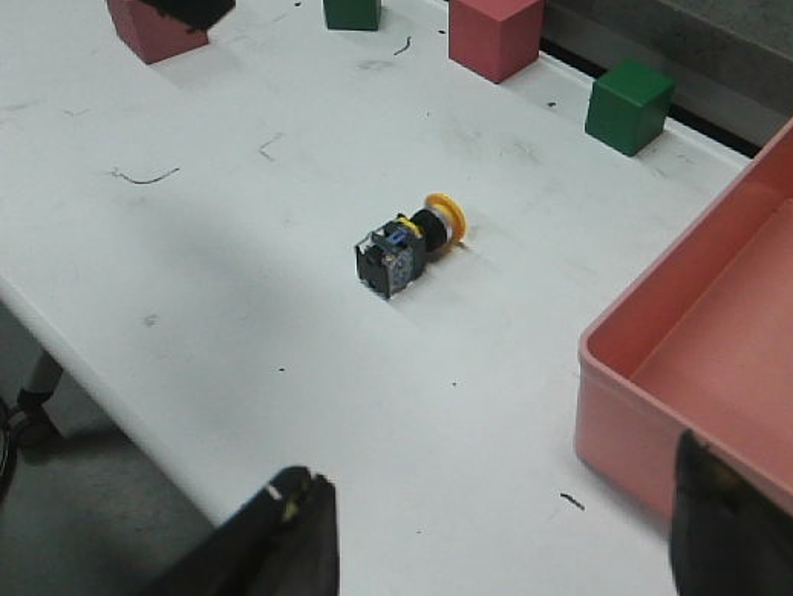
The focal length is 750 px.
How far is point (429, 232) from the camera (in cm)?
51.3
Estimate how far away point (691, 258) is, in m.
0.45
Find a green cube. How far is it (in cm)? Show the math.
Position in the image: (631, 97)
Opposite edges: (610, 145), (647, 66)
Size in the image = sqrt((647 - 610)**2 + (145 - 66)**2) = 87 px
Real size ~ 6.8 cm
Distance from the camera = focal length * real size / size in the image = 750 * 6.8 / 87 = 58.6 cm
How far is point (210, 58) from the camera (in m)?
0.67
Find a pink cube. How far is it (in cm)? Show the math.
Position in the image: (495, 13)
Opposite edges: (451, 23), (541, 31)
Size in the image = sqrt((541 - 451)**2 + (31 - 23)**2) = 90 px
Real size ~ 8.0 cm
Distance from the camera = focal length * real size / size in the image = 750 * 8.0 / 90 = 66.7 cm
